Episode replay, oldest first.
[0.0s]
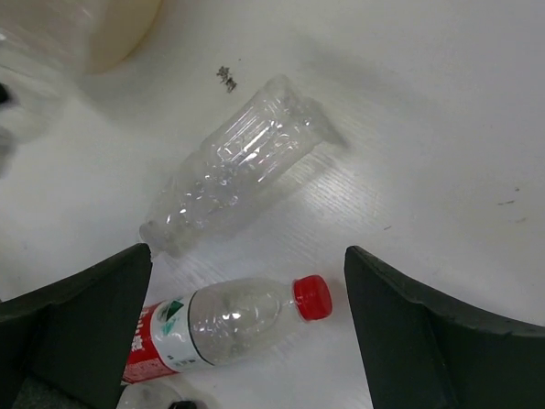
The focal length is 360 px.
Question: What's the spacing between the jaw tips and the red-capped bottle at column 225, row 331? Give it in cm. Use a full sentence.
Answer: The gap between the jaw tips and the red-capped bottle at column 225, row 331 is about 15.1 cm.

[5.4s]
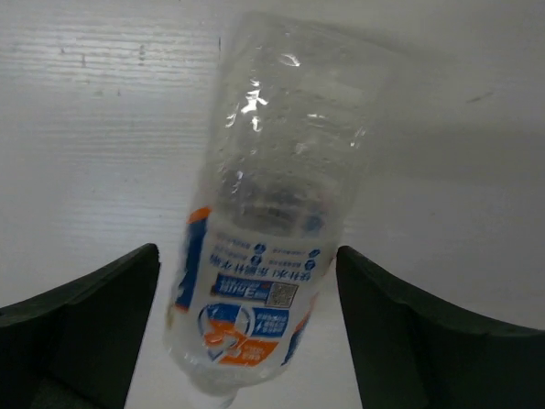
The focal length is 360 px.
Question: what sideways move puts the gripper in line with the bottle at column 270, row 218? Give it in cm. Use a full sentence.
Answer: In the left-right direction, the bottle at column 270, row 218 is displaced from the claw by 1.0 cm to the right.

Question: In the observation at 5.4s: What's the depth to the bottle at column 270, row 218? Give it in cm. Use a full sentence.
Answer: The bottle at column 270, row 218 lies at roughly 13.1 cm from the camera.

